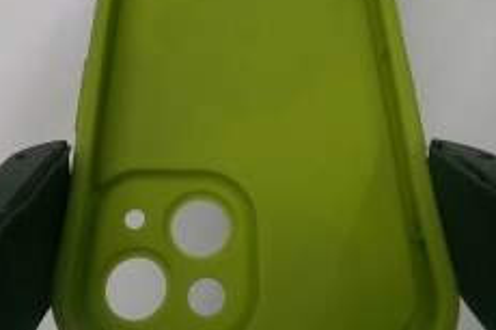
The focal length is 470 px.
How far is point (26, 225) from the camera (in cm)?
7.3
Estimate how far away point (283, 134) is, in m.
0.097
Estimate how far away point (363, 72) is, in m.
0.103
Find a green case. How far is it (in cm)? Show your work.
Position in the image: (249, 113)
Endpoints: (78, 127), (419, 127)
Size in pixels = 419 − 78 = 341 px
Actual size ≈ 6.7 cm
Distance = focal length × actual size ÷ size in pixels = 470 × 6.7 ÷ 341 = 9.2 cm
